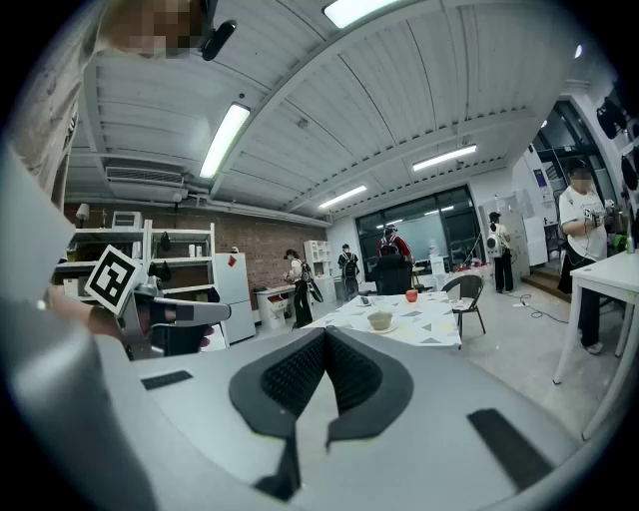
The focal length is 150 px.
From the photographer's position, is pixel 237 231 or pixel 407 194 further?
pixel 407 194

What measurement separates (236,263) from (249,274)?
81.2 centimetres

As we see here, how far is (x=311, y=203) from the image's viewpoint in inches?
162.70

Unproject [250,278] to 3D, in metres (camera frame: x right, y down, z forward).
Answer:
(-1.654, 0.572, 3.122)

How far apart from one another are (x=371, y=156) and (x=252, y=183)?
7.868 ft

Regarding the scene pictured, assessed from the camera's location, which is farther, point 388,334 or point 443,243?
point 443,243

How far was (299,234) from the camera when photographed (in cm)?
446.8

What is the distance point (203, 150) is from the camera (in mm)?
1572

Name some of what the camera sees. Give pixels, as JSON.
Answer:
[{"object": "bowl", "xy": [380, 319]}, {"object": "dark chair", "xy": [469, 292]}]

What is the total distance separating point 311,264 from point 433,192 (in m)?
4.137

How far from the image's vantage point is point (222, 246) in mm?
2770

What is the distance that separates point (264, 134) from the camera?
5.511 ft

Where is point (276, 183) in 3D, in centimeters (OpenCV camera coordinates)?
(-102.0, -147.5, 291.9)

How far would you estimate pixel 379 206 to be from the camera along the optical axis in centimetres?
435.5

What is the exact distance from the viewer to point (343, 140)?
79.61 inches

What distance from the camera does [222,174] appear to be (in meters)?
1.941

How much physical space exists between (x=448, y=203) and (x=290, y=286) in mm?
4803
